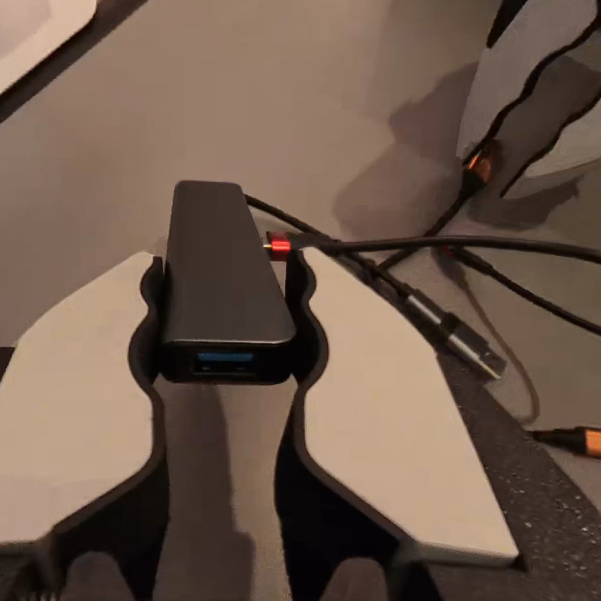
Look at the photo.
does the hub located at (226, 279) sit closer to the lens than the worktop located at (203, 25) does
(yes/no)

yes

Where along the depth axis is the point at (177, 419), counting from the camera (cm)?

about 21.8 centimeters

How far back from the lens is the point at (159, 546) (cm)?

about 19.7 centimeters

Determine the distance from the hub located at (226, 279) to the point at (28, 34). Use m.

about 0.267 meters

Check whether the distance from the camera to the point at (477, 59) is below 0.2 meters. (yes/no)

no

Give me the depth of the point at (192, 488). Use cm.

about 20.9 centimeters

